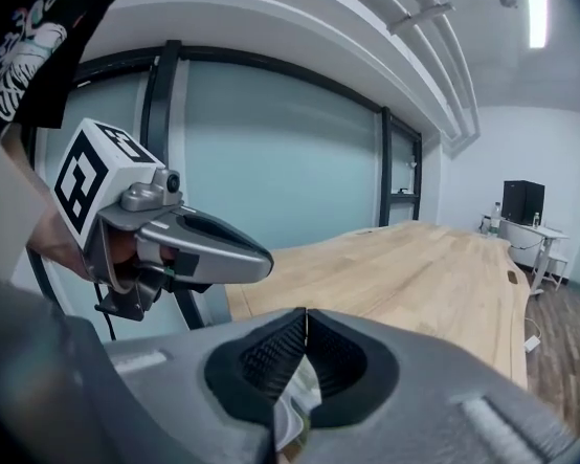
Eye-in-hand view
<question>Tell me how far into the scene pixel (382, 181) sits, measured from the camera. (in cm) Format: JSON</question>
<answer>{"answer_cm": 138.6}</answer>
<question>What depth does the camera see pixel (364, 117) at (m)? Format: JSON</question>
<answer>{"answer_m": 1.180}</answer>
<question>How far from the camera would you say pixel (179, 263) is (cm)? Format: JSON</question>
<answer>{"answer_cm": 9.6}</answer>
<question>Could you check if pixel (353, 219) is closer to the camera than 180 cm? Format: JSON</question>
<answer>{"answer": true}</answer>
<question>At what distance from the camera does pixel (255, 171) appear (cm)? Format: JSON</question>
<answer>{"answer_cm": 88.6}</answer>
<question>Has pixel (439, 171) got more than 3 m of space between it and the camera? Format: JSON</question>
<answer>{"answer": false}</answer>
